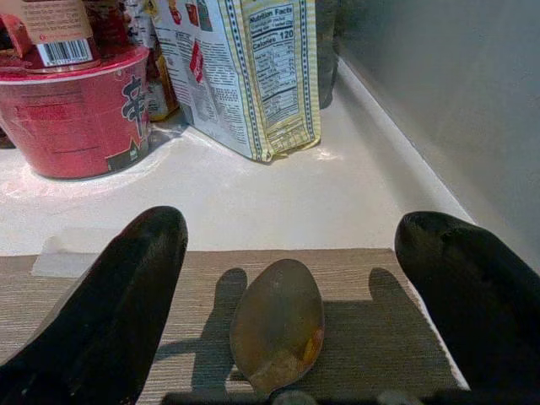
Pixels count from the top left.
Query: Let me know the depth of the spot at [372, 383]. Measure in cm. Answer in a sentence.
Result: The z-distance from the camera to the spot at [372, 383] is 13.7 cm.
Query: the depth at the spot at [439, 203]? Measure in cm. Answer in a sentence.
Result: The spot at [439, 203] sits 18.7 cm from the camera.
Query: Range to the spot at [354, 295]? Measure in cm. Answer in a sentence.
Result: From the lens, the spot at [354, 295] is about 17.2 cm away.
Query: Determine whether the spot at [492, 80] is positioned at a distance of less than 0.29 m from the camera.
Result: Yes.
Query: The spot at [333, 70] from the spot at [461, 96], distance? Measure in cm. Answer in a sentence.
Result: A string stretched from the spot at [333, 70] to the spot at [461, 96] would measure 24.6 cm.
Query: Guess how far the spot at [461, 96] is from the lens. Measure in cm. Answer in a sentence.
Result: The z-distance from the camera to the spot at [461, 96] is 17.6 cm.
